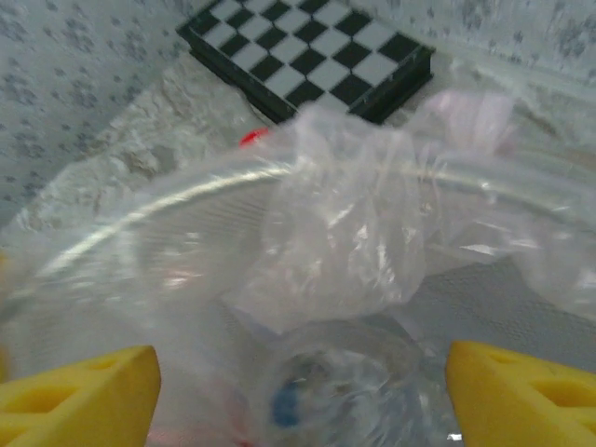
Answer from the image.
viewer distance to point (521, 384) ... 67 mm
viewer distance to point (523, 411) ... 63 mm
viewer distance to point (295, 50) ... 477 mm
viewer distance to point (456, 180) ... 82 mm
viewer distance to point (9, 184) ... 568 mm
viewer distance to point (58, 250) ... 106 mm
